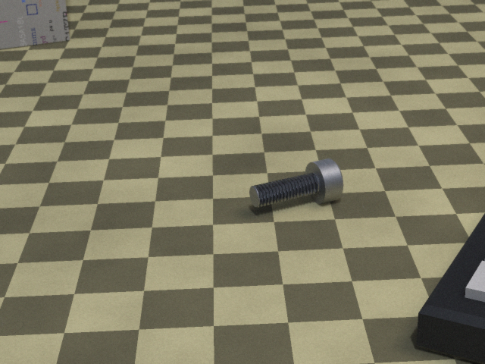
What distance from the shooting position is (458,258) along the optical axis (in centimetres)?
26.2

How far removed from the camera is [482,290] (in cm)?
24.0

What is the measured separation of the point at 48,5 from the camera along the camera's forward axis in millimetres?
529

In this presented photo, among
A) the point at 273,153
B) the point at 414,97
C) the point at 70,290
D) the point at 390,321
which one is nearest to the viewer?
the point at 390,321

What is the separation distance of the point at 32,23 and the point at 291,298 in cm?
31.7

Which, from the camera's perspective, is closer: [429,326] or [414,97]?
[429,326]

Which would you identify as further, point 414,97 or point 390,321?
point 414,97

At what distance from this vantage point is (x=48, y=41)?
0.536m

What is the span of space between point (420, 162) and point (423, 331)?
5.10 inches

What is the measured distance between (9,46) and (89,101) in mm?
114

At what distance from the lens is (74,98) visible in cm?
44.6

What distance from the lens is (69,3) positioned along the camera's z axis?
0.631 meters

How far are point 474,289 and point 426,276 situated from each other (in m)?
0.040

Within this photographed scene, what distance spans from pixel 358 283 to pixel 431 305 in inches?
1.61

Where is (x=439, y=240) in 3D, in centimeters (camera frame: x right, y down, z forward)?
(6.5, 1.9, 30.1)

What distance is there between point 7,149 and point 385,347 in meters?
0.205

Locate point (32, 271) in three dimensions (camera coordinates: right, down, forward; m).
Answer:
(-0.067, 0.028, 0.292)

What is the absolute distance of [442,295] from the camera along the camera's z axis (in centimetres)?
24.4

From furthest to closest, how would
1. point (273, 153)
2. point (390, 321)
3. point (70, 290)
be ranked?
point (273, 153), point (70, 290), point (390, 321)

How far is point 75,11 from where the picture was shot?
0.608m

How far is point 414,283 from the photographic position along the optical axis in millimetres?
277

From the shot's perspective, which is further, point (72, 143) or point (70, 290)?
point (72, 143)

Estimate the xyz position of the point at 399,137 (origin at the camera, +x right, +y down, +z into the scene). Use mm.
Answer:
(66, -19, 385)
